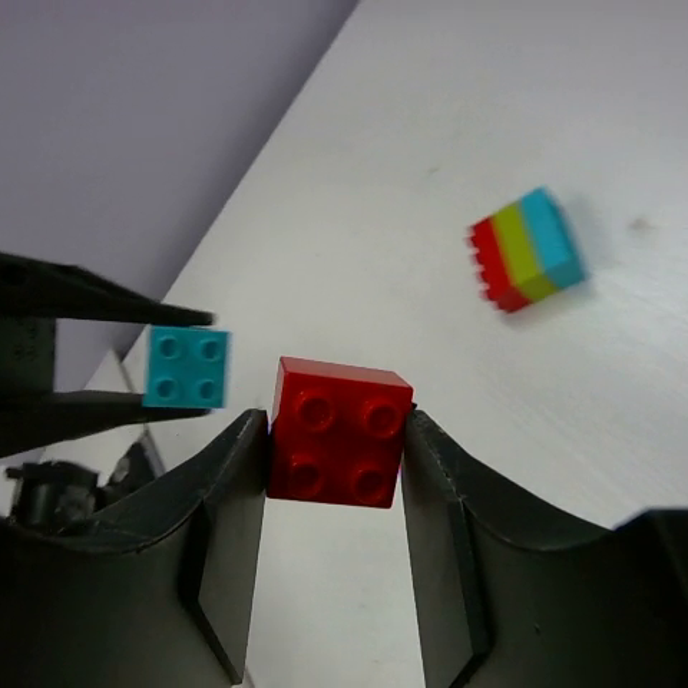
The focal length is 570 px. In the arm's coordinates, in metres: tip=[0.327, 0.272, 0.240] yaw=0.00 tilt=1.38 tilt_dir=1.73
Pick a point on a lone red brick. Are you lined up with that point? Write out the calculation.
Lone red brick: at (338, 430)
Where the gripper would land if lowered vertically: (333, 420)
Offset right in the image ~ 0.010 m
Offset up in the image ~ -0.007 m
Image right, in the arm's axes = (cos(yaw), sin(yaw)) = (cos(0.00), sin(0.00)) = (1.000, 0.000)
Image up, in the arm's axes = (-sin(yaw), cos(yaw)) = (0.000, 1.000)
Move = offset right * image right + offset up * image up = 0.010 * (1.000, 0.000) + (-0.007) * (0.000, 1.000) = (0.010, -0.007) m
New position = tip + move = (0.327, 0.272) + (0.010, -0.007) = (0.337, 0.265) m
Length of the move = sqrt(0.010**2 + (-0.007)**2) = 0.012 m
Lined up (within 0.02 m)? 0.012 < 0.02, so yes
